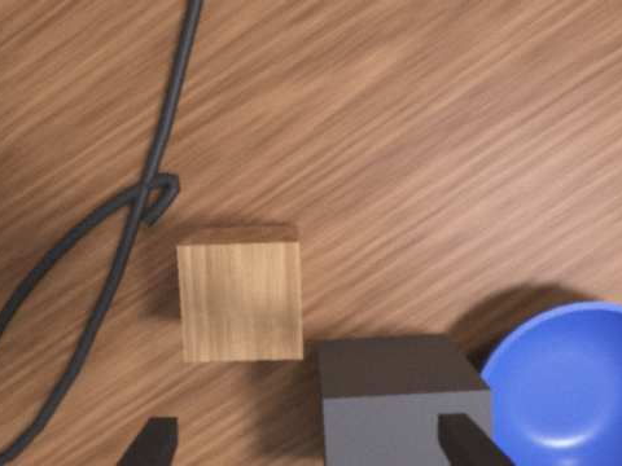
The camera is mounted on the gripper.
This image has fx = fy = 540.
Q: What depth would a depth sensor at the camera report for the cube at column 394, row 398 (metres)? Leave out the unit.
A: 0.190
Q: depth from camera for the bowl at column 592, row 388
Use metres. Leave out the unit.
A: 0.251
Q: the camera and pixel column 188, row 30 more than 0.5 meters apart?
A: no
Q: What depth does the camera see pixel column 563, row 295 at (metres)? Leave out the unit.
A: 0.248
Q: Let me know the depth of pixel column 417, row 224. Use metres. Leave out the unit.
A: 0.241
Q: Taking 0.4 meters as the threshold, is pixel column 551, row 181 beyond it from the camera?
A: no
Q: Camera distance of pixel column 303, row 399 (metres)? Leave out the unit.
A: 0.252
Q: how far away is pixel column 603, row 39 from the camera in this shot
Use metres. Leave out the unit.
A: 0.232
